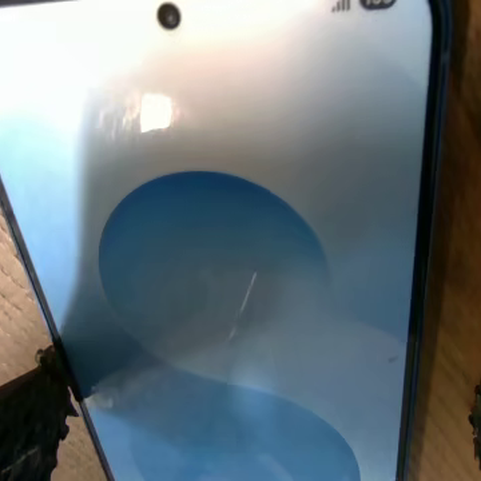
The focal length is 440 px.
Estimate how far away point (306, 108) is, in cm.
6.8
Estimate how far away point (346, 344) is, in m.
0.089
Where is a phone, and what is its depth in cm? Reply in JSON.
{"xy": [206, 131], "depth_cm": 7.1}
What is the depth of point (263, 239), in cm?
8.0
